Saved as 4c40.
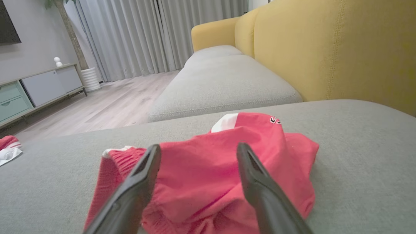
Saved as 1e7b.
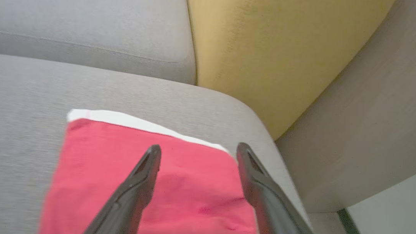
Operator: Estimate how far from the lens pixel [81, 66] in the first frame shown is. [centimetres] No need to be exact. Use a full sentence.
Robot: Pixel [81, 66] in the first frame shown appears at a camera distance of 307 cm.
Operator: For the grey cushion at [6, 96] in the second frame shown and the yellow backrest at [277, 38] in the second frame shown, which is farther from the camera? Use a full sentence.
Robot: Looking at the grey cushion at [6, 96] in the second frame shown and the yellow backrest at [277, 38] in the second frame shown, the one further back is the yellow backrest.
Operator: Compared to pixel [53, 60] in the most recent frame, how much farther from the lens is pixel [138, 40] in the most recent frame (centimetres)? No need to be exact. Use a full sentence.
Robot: Pixel [138, 40] in the most recent frame is more remote from the camera than pixel [53, 60] in the most recent frame by 7 cm.
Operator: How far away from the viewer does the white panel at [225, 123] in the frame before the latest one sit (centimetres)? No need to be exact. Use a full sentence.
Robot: Relative to the camera, the white panel at [225, 123] in the frame before the latest one sits at a depth of 28 cm.
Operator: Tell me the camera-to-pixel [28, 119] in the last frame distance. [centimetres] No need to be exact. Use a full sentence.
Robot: Measured from the camera, pixel [28, 119] in the last frame is 18 cm away.
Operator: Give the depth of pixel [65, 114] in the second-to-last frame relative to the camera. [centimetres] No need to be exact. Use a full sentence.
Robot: Pixel [65, 114] in the second-to-last frame has a depth from the camera of 215 cm.
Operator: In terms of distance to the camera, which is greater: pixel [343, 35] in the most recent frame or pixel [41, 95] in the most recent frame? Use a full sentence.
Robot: Of pixel [343, 35] in the most recent frame and pixel [41, 95] in the most recent frame, the one with the larger depth is pixel [343, 35] in the most recent frame.
